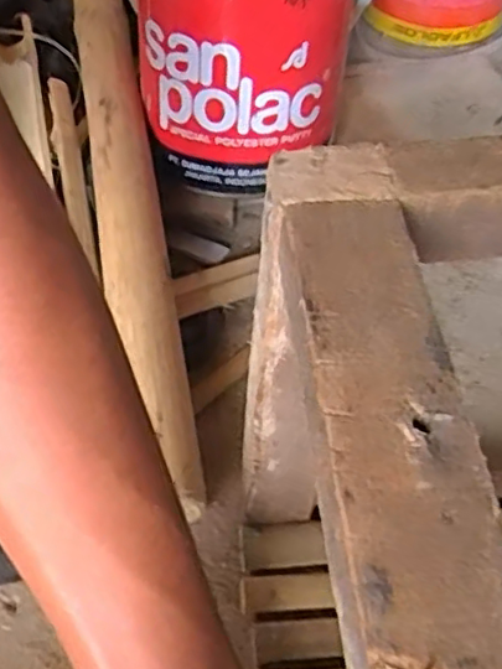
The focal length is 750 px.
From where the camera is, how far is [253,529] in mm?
387

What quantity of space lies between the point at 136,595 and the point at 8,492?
0.187 feet

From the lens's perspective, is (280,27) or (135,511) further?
(280,27)

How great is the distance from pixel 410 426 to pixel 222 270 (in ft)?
1.211

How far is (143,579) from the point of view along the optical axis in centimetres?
25.7

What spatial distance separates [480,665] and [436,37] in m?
0.705

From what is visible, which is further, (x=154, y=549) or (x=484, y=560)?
(x=154, y=549)

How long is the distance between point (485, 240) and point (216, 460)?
26.5 cm

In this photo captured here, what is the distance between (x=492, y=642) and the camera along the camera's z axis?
13.4cm

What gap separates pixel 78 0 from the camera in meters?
0.601

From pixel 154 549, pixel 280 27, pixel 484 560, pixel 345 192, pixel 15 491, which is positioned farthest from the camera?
pixel 280 27

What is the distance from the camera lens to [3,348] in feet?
0.704

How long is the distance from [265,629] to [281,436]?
10.5 centimetres

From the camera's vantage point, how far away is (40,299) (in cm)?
22.1

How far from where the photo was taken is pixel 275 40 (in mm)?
470

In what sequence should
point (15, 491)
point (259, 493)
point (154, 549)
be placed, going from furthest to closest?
point (259, 493) → point (154, 549) → point (15, 491)

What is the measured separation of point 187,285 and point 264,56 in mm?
159

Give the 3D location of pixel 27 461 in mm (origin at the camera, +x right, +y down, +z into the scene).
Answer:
(-69, 39, 232)

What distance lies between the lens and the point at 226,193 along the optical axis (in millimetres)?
545

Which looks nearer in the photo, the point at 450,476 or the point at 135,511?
the point at 450,476

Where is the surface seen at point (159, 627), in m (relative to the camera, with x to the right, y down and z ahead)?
(-0.032, 0.100, 0.261)

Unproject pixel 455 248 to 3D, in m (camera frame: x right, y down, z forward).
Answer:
(0.061, -0.026, 0.226)

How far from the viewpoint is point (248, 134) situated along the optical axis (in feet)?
1.670
